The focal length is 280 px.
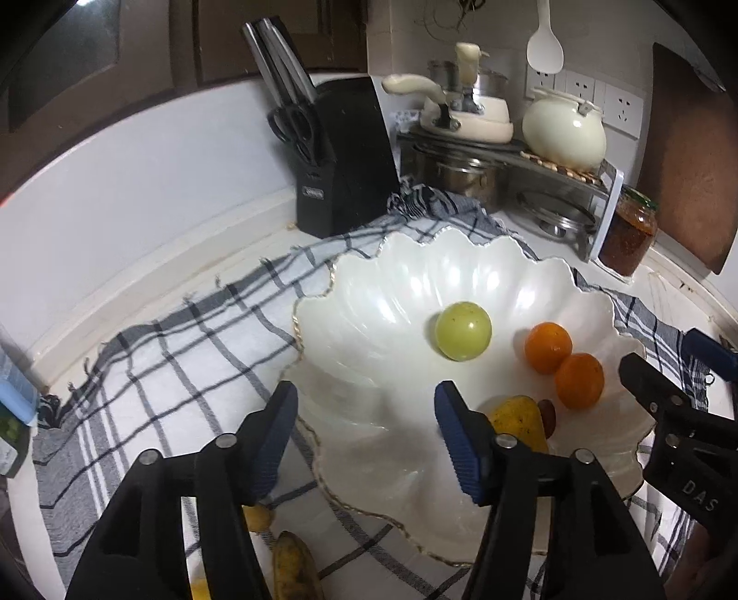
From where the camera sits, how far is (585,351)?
20.6cm

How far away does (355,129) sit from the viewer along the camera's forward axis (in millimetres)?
310

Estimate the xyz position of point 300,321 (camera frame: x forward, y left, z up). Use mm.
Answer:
(188, 43, -5)

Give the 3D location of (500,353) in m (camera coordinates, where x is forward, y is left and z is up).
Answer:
(0.236, -0.123, -0.037)

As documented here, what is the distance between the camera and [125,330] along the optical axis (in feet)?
0.827

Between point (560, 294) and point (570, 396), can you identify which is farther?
point (560, 294)

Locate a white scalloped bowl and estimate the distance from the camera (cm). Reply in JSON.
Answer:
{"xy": [396, 286], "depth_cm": 26.1}

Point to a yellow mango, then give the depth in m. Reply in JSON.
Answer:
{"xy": [518, 423], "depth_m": 0.154}

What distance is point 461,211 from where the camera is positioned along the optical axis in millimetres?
421

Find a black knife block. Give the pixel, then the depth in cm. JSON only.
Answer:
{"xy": [341, 156], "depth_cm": 31.9}

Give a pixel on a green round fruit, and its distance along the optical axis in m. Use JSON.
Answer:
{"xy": [463, 330], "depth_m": 0.211}

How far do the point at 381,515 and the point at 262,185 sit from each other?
1.423ft

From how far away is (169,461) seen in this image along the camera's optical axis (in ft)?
0.207

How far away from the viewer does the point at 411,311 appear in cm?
26.5

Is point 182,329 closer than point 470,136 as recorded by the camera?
Yes

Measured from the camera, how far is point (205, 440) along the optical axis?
0.618 feet

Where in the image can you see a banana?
(292, 567)

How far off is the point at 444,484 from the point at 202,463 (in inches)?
6.15

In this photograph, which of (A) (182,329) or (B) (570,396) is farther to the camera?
(A) (182,329)

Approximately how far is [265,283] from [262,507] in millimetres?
247

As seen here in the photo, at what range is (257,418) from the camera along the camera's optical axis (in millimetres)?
84

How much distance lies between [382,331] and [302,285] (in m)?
0.119

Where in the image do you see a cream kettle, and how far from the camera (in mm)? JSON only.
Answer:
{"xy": [565, 129], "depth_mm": 284}
